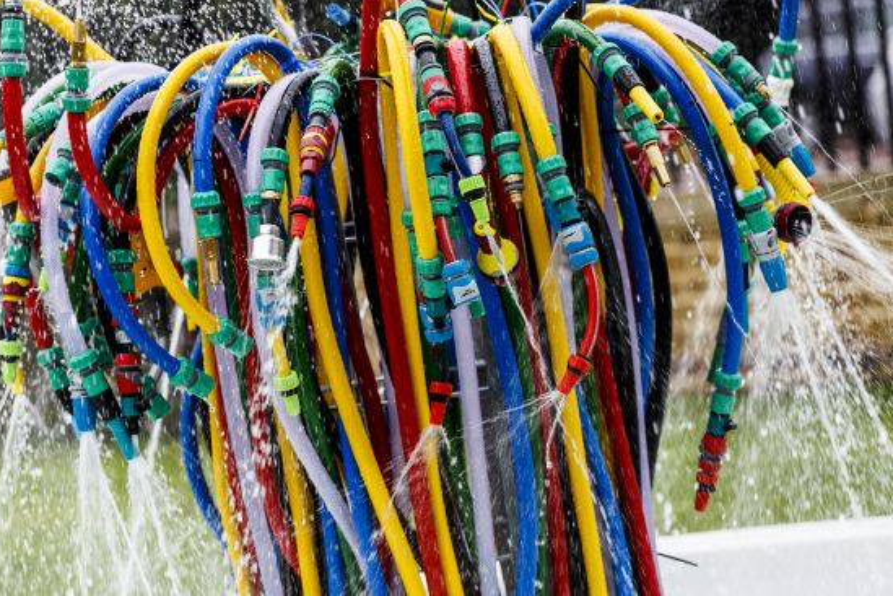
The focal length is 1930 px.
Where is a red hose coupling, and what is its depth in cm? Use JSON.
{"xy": [708, 468], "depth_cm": 220.6}
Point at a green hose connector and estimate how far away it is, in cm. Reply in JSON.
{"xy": [12, 41], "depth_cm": 213.5}
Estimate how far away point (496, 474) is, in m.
2.153
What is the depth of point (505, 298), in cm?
209.9
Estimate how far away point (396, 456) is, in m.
2.148
